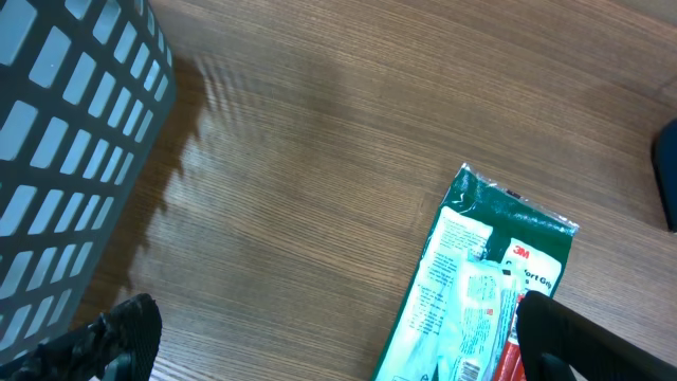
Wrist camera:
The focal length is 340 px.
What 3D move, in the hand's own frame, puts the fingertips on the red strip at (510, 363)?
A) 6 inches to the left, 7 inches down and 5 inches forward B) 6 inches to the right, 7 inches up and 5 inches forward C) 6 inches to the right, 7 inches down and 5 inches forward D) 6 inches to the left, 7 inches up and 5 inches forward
C
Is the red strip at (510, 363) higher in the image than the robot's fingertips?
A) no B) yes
A
